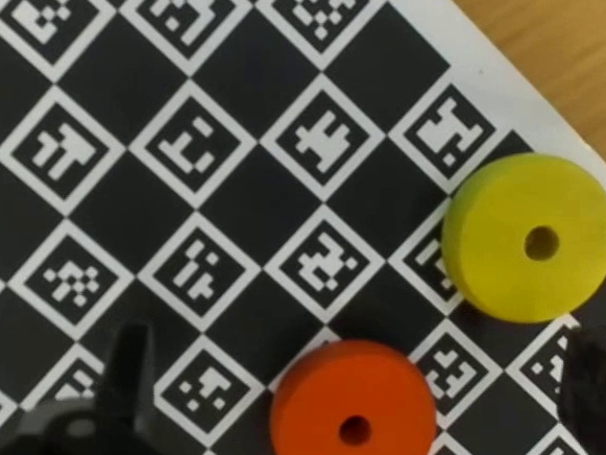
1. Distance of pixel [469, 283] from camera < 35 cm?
yes
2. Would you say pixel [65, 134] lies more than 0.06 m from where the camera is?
yes
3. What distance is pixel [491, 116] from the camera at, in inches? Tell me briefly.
Relative to the camera, pixel [491, 116] sits at a depth of 6.8 in.
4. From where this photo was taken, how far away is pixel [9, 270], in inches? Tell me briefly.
Pixel [9, 270] is at a depth of 6.3 in.
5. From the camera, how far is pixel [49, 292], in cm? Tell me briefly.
Seen from the camera, pixel [49, 292] lies at a depth of 16.3 cm.
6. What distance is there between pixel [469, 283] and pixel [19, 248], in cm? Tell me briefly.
Pixel [469, 283] and pixel [19, 248] are 9.7 cm apart.
